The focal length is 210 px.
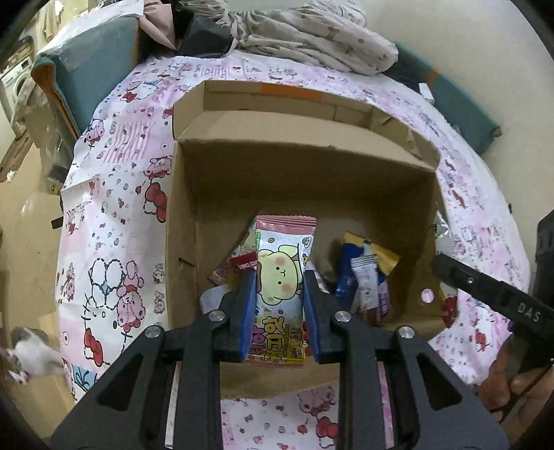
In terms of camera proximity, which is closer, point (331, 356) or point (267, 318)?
point (331, 356)

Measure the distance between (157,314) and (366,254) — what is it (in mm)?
240

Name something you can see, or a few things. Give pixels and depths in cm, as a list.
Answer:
- pink cartoon snack packet (282,277): 11.3 cm
- pink cartoon sheet (114,215): 22.7 cm
- open cardboard box (298,173): 20.2 cm

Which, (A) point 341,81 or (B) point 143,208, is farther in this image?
(A) point 341,81

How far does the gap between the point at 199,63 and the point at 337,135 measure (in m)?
0.60

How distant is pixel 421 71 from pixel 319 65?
0.73 m

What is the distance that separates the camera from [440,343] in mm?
223

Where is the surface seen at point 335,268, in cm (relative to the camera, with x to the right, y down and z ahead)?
(6.7, 5.4, 24.0)

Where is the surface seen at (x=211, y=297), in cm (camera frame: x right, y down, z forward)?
(-6.6, 7.4, 19.2)

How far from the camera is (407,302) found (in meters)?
0.24

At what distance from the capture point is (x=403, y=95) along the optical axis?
748 mm

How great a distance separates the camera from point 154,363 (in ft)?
0.16

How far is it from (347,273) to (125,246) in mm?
264

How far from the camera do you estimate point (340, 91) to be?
540mm

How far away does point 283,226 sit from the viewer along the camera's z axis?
0.415 ft

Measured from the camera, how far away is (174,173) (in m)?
0.13

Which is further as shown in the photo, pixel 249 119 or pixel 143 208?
pixel 143 208

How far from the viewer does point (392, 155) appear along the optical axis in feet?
0.63
